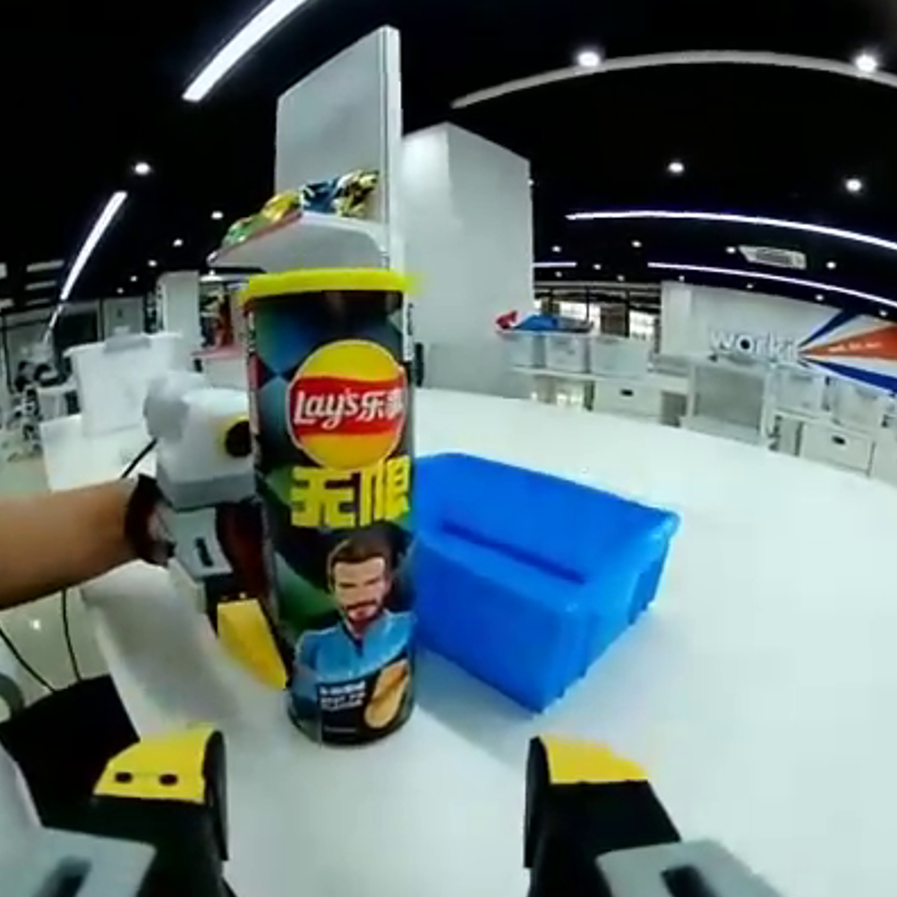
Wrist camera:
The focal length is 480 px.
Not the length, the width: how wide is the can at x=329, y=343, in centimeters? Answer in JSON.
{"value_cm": 5.6}

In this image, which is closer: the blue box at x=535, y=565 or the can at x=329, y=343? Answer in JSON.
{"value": "can"}

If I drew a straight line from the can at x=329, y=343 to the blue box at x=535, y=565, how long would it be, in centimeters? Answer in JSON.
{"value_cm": 28.6}

